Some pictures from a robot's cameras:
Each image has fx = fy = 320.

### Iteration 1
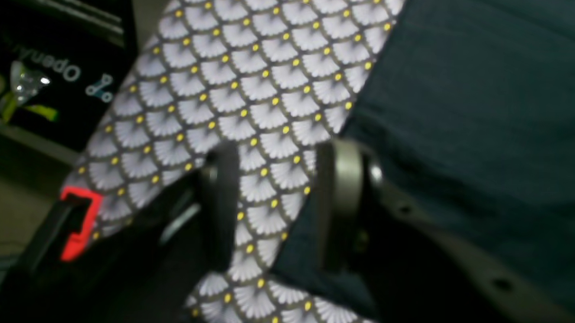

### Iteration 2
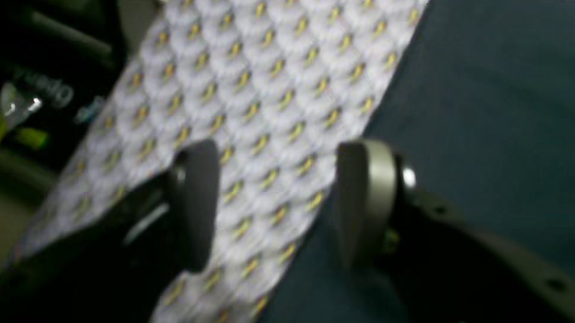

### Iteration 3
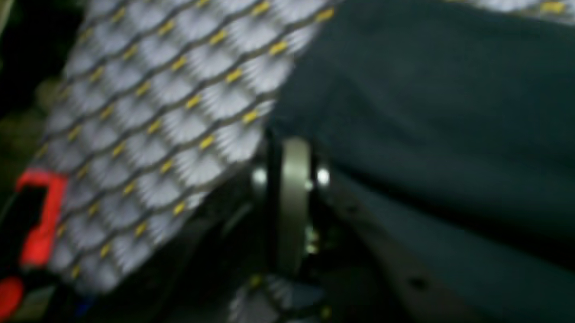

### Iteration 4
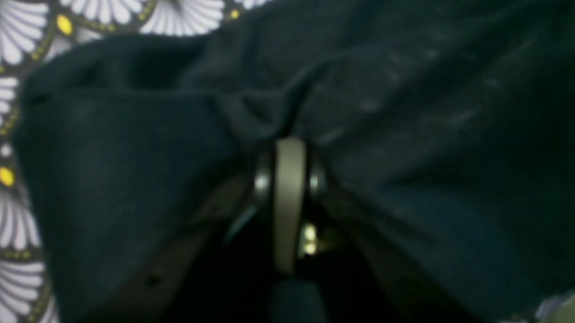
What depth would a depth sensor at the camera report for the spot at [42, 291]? 88 millimeters
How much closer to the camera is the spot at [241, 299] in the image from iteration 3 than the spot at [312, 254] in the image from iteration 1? 80 millimeters
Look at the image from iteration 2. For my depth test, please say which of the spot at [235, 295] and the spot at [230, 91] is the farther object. The spot at [230, 91]
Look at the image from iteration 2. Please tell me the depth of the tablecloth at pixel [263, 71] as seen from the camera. 258 millimeters
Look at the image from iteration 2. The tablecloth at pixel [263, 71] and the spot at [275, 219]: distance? 116 millimeters
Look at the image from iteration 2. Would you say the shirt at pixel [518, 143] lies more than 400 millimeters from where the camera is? No
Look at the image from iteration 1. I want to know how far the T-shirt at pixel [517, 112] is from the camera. 264 millimeters
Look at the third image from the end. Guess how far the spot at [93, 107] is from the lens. 735 millimeters
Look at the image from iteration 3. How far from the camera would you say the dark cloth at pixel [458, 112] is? 142 millimeters
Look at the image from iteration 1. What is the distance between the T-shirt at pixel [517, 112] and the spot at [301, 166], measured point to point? 180 millimeters
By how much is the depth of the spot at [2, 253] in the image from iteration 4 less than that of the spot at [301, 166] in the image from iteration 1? 173 millimeters
